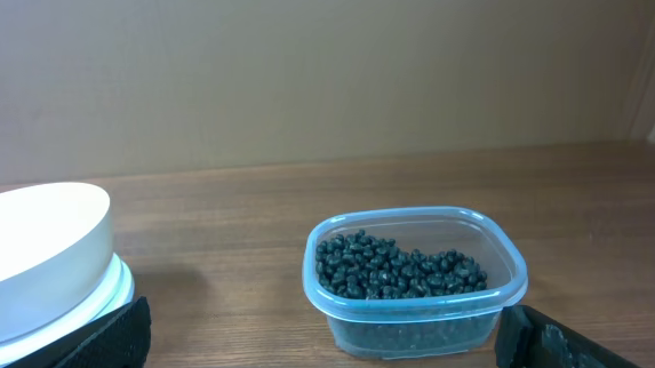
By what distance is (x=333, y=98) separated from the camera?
1.930ft

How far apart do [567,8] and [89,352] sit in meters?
0.678

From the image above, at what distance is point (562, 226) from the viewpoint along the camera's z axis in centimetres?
42.0

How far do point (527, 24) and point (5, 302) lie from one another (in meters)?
0.673

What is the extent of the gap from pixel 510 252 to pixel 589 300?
11.8 cm

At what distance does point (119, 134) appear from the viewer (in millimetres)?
606

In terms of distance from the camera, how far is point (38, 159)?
2.040ft

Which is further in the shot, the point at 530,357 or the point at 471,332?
the point at 471,332

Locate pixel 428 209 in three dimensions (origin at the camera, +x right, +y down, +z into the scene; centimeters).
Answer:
(9.1, 2.3, 33.4)

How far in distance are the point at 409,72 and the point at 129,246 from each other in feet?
1.507

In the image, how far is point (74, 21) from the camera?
52.9 cm

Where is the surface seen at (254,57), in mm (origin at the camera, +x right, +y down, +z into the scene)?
(-110, -190, 558)

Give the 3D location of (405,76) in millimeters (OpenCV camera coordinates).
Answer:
(121, -168, 575)

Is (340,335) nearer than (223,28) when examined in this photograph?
Yes

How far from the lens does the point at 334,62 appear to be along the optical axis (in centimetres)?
56.4

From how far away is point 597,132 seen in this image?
2.045ft

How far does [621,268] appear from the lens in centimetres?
35.5

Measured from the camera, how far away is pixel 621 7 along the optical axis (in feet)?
1.765

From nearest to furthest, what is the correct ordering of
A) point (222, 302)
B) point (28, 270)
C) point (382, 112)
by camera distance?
point (28, 270)
point (222, 302)
point (382, 112)

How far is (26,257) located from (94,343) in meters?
0.381

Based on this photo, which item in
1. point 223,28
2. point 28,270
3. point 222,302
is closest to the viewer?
point 28,270

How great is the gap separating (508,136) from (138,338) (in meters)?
0.650

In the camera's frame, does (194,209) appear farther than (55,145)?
No
